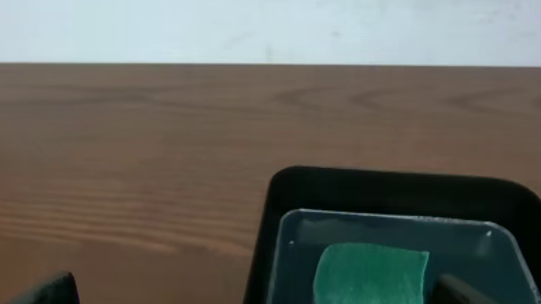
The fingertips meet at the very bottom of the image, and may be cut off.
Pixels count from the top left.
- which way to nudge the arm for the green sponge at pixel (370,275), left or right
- Right, as far as I can tell.
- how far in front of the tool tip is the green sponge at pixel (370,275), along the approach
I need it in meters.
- Approximately 0.127 m.
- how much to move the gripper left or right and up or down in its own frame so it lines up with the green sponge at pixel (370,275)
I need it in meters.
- You'd move 0.068 m right and 0.112 m down.
